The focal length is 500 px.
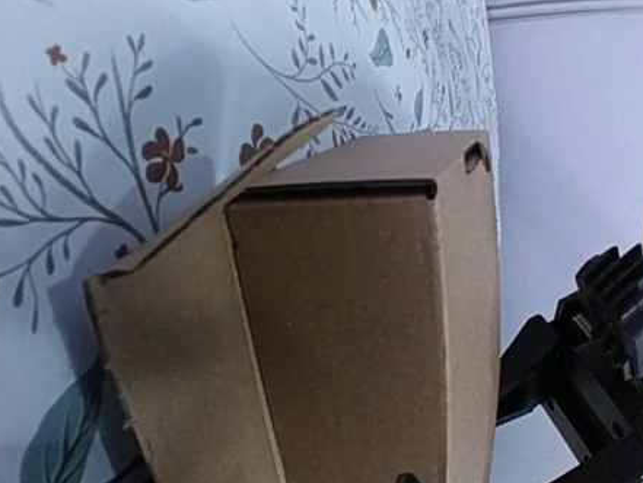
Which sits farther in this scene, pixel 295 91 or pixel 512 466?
pixel 512 466

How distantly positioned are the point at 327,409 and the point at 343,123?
0.350ft

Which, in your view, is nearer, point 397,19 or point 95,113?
point 95,113

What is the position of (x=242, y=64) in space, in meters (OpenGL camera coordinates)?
(-0.020, 0.046, -0.123)

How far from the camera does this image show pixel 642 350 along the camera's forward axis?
14.1 cm

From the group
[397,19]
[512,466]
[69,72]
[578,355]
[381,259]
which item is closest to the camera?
[69,72]

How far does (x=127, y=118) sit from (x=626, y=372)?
0.182 meters

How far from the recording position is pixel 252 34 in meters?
0.128

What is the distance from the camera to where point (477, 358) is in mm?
135

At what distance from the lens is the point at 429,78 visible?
0.299m

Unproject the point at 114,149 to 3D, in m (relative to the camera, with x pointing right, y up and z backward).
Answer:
(-0.039, 0.017, -0.087)

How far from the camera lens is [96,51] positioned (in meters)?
0.082

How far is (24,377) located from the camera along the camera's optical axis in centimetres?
6.8

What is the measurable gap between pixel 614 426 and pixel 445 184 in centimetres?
16.9

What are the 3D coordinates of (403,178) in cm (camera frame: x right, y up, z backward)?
(1.6, 1.2, -9.4)

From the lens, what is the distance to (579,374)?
208 millimetres

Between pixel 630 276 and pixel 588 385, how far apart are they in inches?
3.35

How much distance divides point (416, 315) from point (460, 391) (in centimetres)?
2.9

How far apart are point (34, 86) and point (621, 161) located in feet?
2.373

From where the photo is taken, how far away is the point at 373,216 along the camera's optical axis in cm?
9.6

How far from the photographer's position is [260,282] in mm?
110

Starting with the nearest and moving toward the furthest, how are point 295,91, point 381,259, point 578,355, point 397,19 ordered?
point 381,259, point 295,91, point 578,355, point 397,19

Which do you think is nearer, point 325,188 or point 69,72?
point 69,72
